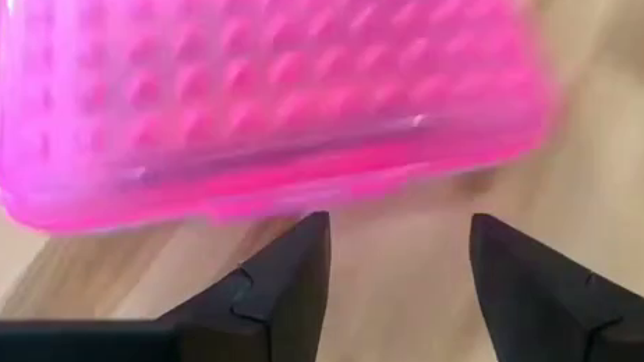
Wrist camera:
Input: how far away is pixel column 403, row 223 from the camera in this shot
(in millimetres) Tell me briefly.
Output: Somewhere near 219 millimetres.
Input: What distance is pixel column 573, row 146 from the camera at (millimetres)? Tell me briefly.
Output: About 232 millimetres.
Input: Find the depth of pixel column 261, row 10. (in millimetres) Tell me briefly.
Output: The camera is 169 millimetres from pixel column 261, row 10.
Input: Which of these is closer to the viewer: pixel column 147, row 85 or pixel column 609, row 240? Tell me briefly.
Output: Pixel column 147, row 85, I think.
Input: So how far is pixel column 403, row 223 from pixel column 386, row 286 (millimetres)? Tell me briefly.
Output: Looks like 31 millimetres.
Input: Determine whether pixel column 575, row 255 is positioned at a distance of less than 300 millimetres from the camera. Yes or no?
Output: yes
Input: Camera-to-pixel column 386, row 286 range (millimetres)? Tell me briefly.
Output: 211 millimetres, roughly.
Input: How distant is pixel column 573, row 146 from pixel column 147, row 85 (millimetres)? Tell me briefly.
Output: The distance is about 210 millimetres.
